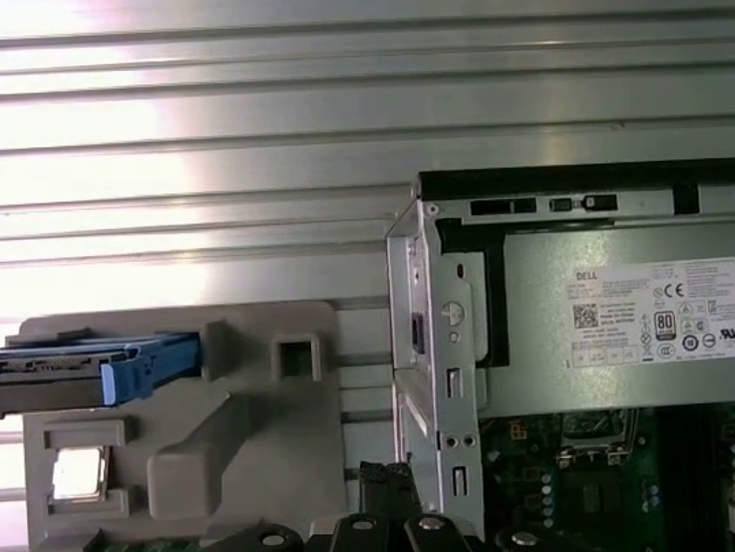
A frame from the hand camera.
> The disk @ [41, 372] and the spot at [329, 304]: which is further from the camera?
the spot at [329, 304]
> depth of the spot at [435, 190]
21.4 cm
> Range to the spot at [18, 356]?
22.8 cm
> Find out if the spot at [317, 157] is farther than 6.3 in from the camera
yes
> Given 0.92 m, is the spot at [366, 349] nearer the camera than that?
yes
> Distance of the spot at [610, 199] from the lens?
21.9 cm
